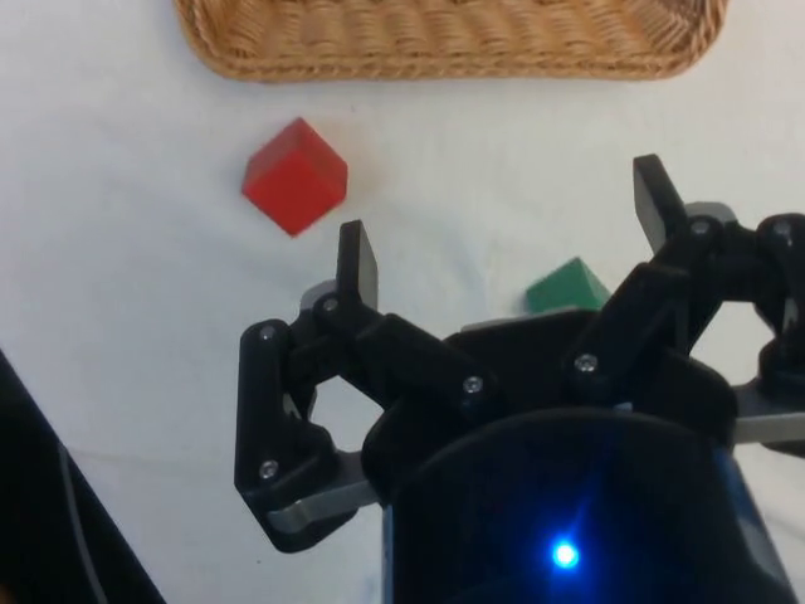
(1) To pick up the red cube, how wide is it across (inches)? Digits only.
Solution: 2.5
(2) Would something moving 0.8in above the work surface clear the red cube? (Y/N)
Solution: N
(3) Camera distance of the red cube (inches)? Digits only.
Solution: 19.2
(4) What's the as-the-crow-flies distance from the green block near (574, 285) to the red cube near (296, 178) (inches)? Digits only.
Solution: 8.8
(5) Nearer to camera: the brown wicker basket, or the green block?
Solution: brown wicker basket
